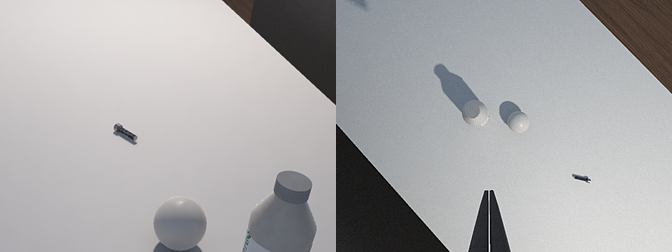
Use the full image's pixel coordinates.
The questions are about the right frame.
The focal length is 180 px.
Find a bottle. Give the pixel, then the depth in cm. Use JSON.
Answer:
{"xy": [475, 112], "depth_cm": 35.5}

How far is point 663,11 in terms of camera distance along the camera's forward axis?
1.384 m

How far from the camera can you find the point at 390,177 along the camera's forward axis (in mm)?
480

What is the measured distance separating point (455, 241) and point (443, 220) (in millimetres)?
64

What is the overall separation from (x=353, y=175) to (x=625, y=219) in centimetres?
83.7

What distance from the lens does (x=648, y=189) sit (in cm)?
50.9

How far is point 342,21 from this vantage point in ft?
1.604

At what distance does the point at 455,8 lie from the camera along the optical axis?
1.652 feet

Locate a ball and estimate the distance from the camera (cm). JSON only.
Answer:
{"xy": [518, 122], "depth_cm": 44.3}

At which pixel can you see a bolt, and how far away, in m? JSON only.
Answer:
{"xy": [583, 179], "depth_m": 0.492}

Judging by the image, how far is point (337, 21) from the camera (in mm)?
488

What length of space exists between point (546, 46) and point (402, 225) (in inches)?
28.87

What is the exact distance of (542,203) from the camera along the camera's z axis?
1.625 feet

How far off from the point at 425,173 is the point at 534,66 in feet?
1.398

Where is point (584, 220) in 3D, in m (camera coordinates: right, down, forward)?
(0.216, 0.257, 0.499)

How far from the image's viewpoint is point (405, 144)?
0.485 m

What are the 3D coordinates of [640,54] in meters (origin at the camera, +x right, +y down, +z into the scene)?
(0.995, -0.526, 1.366)
